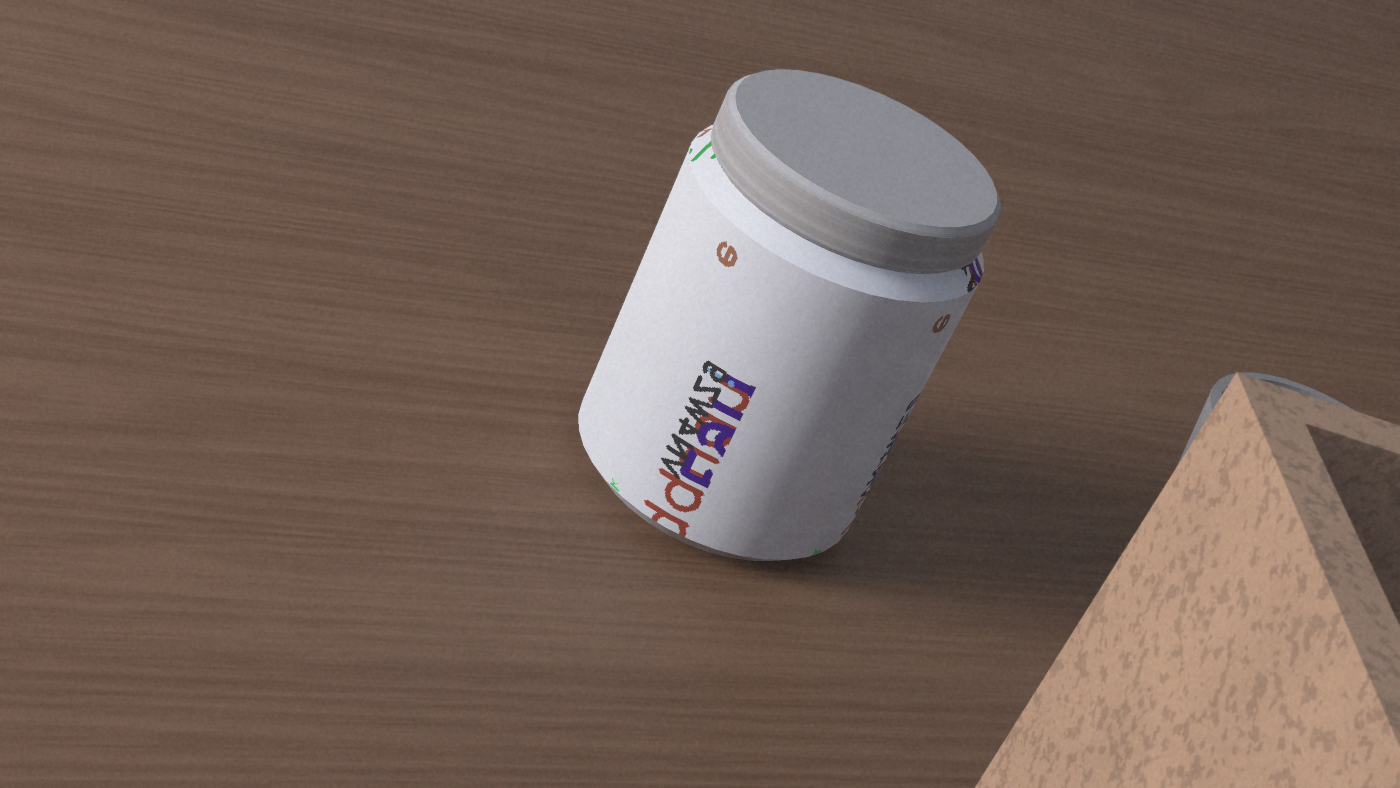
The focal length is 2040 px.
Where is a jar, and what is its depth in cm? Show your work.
Position in the image: (786, 315)
Edge pixels: (673, 536), (892, 99)
Apparent size = √((892 − 673)² + (536 − 99)²) = 489 px
True size ≈ 13.7 cm
Distance from the camera = focal length × true size / apparent size = 2040 × 13.7 / 489 = 57.2 cm
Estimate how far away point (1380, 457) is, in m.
0.267
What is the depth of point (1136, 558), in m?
0.280
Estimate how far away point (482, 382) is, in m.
0.602
